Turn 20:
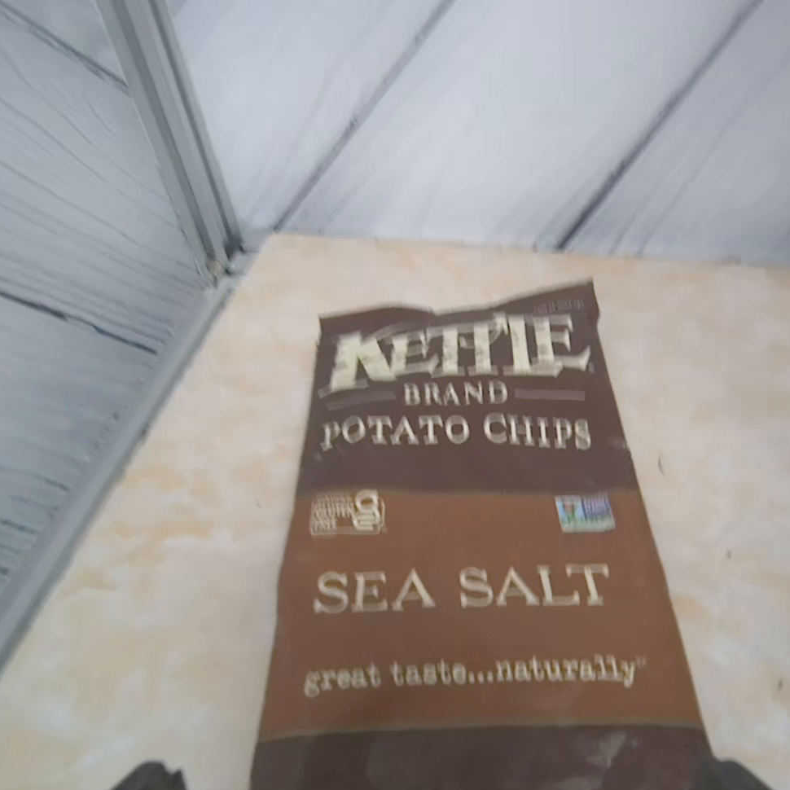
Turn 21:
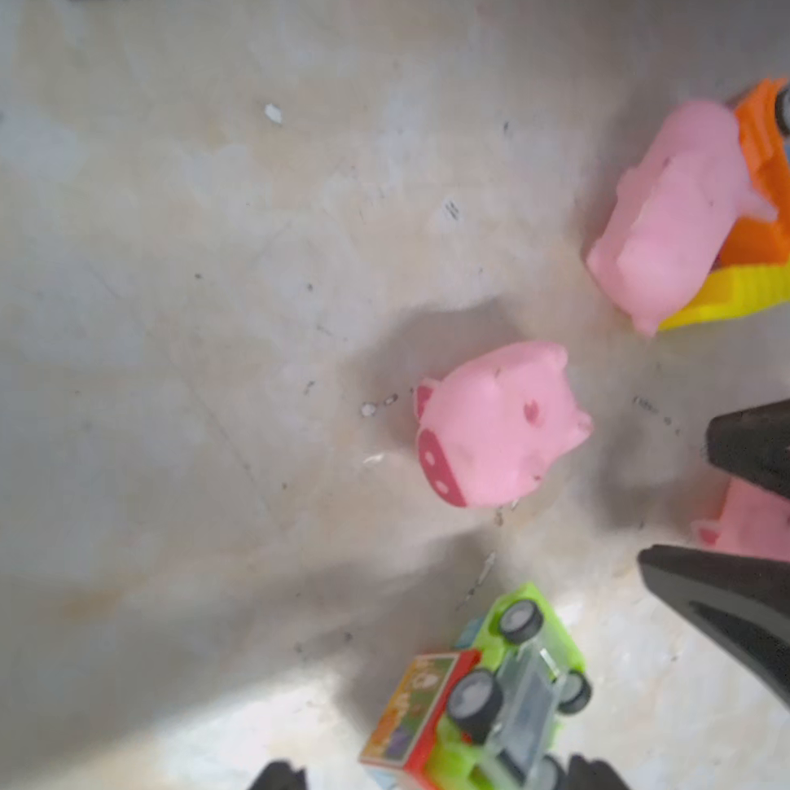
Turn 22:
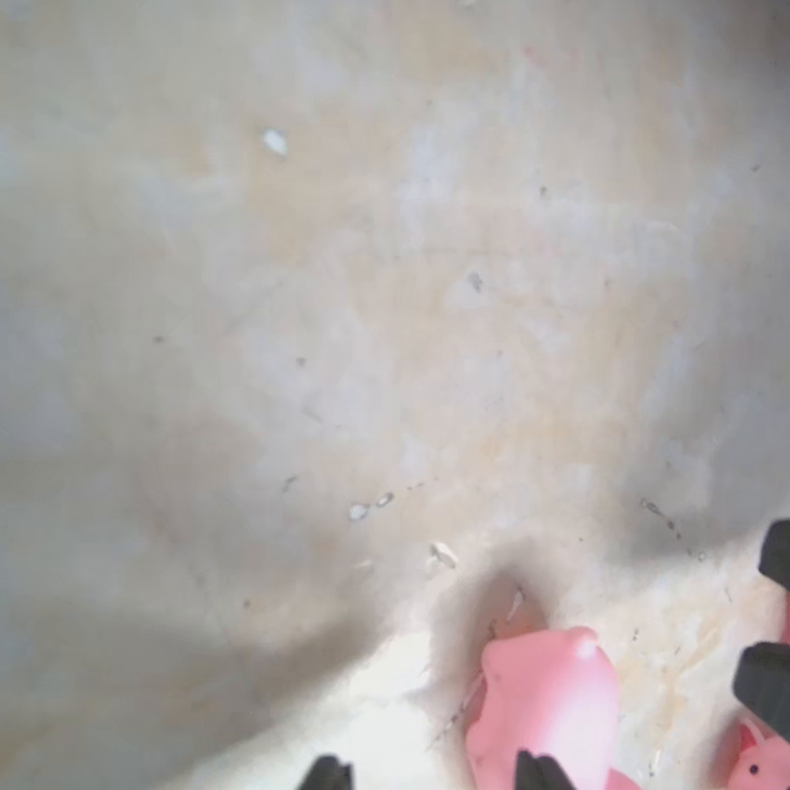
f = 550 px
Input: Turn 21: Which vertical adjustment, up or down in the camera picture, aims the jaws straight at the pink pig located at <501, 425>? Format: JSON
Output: {"result": "up"}
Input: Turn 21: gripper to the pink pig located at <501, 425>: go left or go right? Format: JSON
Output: {"result": "right"}
